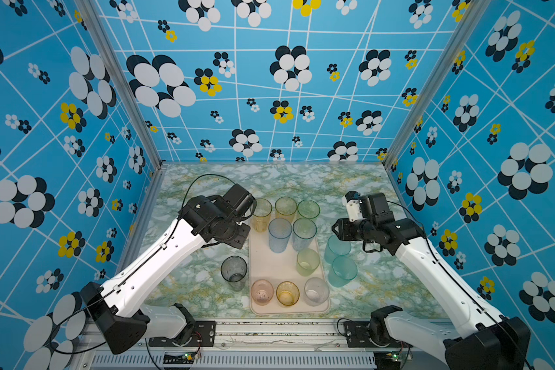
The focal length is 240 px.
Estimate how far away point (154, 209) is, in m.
1.06
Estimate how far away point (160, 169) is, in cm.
123.4
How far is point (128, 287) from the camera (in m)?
0.40
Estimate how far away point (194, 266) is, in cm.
89.9
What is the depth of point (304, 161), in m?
1.27
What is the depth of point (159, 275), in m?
0.43
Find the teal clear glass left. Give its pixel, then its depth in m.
(305, 228), 0.870 m
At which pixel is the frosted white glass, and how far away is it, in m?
(316, 292), 0.825 m
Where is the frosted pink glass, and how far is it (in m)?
(262, 291), 0.828 m
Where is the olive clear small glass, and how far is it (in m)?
(288, 294), 0.825 m
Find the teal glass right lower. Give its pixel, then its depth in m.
(345, 270), 0.815 m
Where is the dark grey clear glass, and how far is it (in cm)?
(234, 274), 86.7 cm
